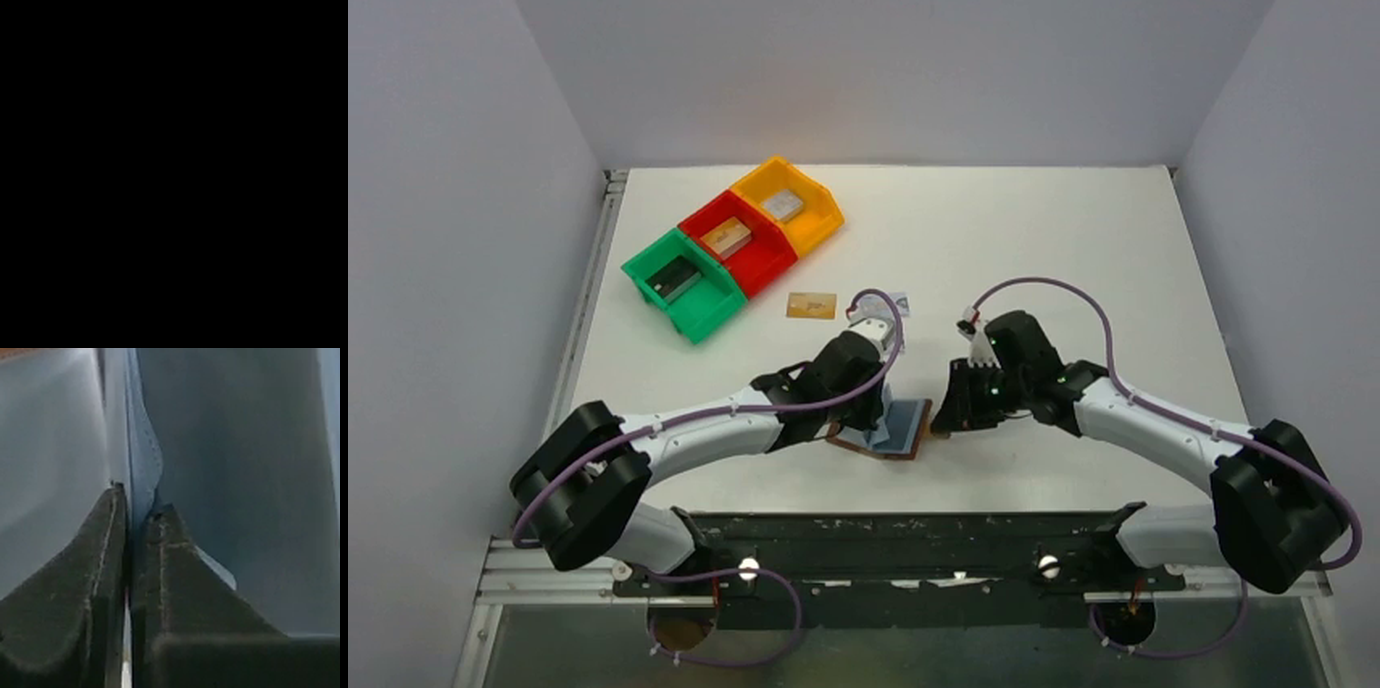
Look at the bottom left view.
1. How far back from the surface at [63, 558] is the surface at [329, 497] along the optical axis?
5.0 centimetres
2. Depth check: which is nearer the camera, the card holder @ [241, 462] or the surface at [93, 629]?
the surface at [93, 629]
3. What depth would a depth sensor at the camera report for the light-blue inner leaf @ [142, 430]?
14.7 centimetres
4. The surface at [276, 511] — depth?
15.7 centimetres
